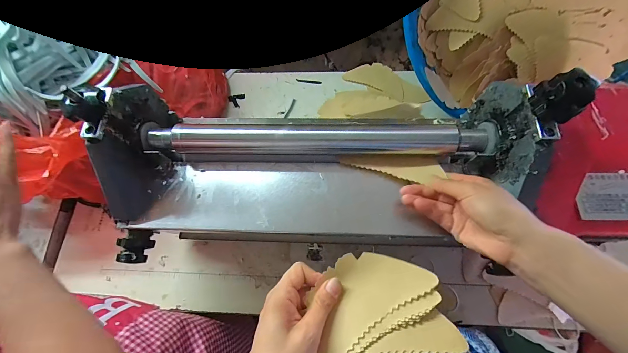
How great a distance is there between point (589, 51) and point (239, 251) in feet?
2.393

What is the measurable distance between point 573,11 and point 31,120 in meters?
0.880

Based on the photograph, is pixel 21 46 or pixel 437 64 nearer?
pixel 21 46

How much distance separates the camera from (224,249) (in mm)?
537

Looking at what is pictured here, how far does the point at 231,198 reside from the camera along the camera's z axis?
14.83 inches

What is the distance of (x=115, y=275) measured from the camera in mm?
540

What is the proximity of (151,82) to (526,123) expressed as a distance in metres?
0.557

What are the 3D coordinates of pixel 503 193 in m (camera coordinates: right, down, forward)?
(0.189, 0.017, 0.273)

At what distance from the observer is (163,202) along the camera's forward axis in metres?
0.380

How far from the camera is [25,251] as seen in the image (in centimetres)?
24.9

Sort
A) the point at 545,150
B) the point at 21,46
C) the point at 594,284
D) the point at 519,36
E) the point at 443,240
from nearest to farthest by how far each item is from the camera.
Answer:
the point at 594,284 → the point at 545,150 → the point at 443,240 → the point at 21,46 → the point at 519,36

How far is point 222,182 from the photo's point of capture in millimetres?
384

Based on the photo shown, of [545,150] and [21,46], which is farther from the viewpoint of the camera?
[21,46]

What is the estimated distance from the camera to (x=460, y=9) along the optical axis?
0.481 metres

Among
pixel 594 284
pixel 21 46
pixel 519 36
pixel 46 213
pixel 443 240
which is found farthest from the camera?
pixel 46 213

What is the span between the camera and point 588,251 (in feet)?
0.750

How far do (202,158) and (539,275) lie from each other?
0.414 m

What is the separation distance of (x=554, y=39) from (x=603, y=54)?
0.092 meters

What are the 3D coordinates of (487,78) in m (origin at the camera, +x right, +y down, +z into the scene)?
(0.339, -0.191, 0.531)

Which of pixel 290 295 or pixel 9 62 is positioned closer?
pixel 290 295

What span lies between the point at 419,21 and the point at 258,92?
1.214ft

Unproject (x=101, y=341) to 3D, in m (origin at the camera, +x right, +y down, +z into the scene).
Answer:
(-0.195, 0.152, 0.249)

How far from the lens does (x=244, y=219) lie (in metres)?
0.365
